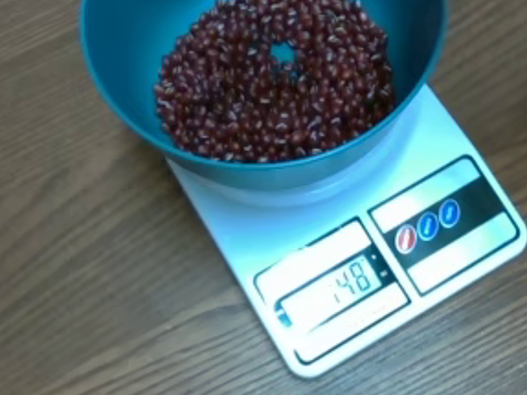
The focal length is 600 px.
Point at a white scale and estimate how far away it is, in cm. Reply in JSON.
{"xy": [351, 248], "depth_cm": 32.5}
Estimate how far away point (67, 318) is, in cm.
34.0
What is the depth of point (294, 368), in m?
0.31
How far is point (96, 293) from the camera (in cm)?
34.4
